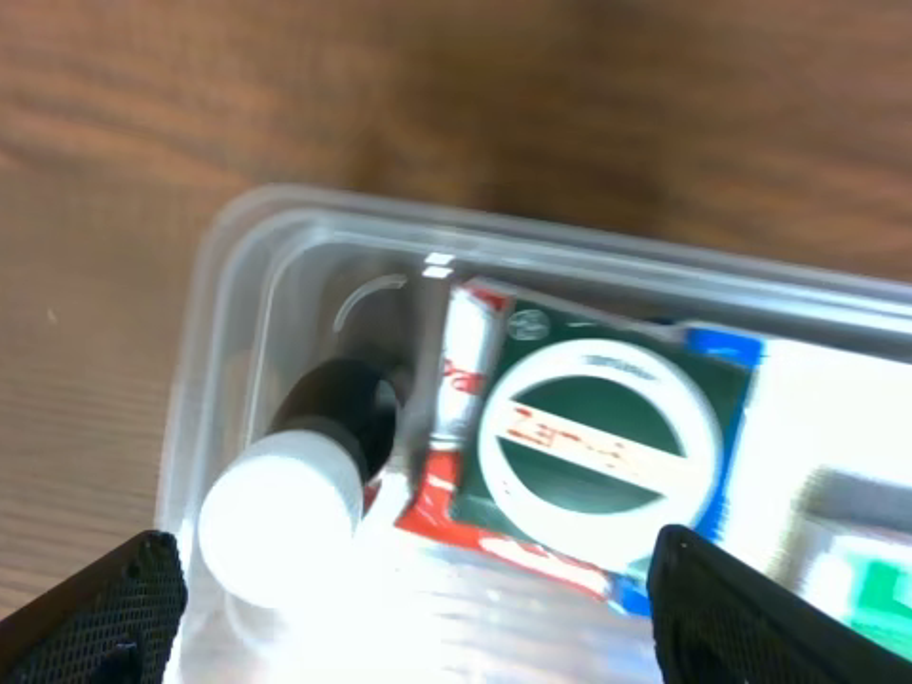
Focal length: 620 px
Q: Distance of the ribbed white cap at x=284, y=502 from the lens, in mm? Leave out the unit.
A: 119
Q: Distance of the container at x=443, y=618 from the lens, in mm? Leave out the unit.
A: 238
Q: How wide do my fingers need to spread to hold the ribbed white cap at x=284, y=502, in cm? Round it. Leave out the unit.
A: 4
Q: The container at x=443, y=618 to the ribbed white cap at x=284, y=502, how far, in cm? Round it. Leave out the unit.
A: 15
